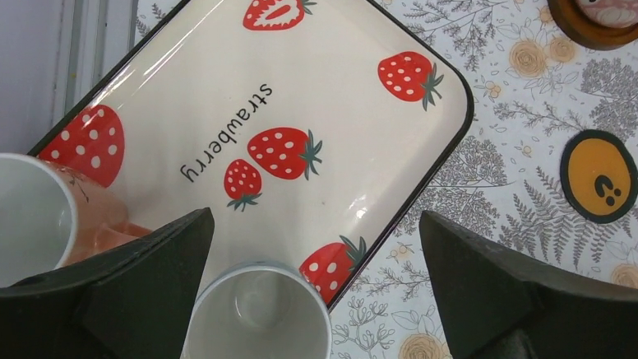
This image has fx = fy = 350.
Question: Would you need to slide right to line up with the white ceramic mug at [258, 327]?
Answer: No

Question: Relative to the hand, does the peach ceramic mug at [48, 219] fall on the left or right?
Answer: Left

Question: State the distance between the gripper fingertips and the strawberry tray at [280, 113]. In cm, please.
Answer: 18.6 centimeters

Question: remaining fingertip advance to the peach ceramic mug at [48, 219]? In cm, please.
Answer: 6.5 centimeters

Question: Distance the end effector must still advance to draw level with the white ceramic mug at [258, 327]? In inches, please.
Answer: 0.3 inches

